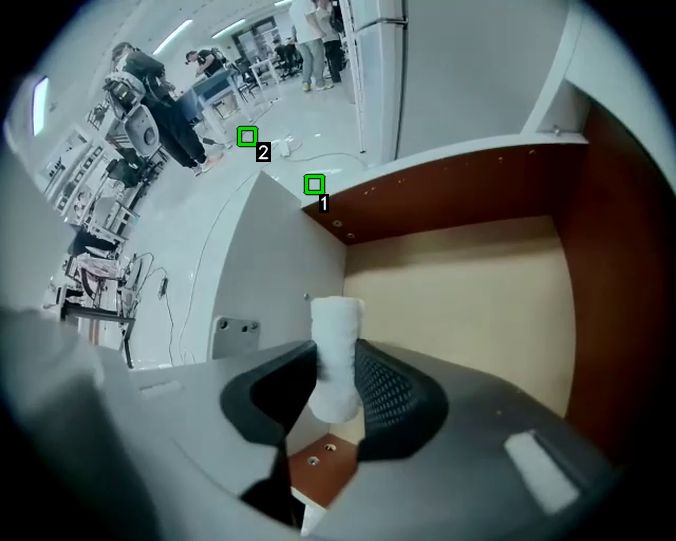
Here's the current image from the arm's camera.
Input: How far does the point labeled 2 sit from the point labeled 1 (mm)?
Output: Going straight from the point labeled 1 to the point labeled 2 covers 1355 mm.
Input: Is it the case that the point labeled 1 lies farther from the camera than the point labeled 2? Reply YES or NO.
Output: NO
